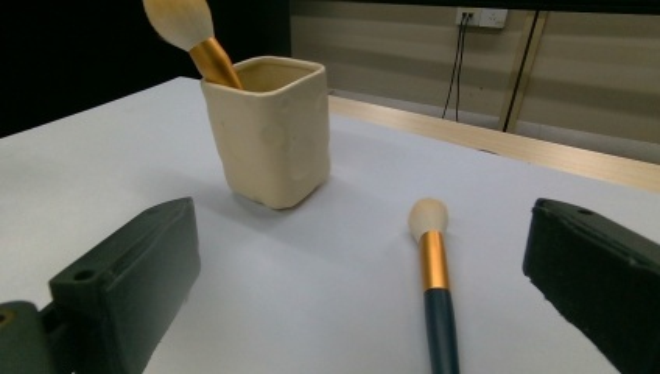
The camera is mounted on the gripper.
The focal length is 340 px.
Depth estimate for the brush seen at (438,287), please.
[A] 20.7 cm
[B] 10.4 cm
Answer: A
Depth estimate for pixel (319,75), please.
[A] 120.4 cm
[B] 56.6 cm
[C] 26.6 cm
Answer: C
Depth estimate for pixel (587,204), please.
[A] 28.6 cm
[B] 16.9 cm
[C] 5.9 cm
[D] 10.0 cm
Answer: A
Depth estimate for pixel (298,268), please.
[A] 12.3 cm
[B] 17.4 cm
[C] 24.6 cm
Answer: C
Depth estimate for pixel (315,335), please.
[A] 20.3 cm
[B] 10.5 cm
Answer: A
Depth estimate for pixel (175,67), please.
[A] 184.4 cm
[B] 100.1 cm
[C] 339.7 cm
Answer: B
